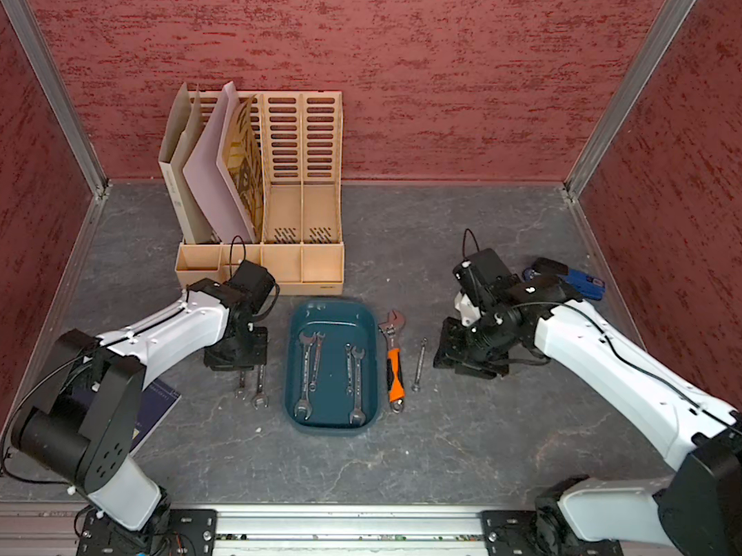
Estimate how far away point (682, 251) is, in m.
0.918
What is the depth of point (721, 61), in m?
0.828
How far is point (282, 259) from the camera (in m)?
0.998
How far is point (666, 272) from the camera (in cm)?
95.3
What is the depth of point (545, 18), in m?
0.942
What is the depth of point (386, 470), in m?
0.820
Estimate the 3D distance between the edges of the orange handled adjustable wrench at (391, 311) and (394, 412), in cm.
19.3
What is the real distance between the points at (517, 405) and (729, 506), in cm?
49.4
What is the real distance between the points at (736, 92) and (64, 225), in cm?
129.3
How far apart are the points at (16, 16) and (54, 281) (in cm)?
53.0
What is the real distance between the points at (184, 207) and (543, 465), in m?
0.759
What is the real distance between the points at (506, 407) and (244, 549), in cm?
49.7
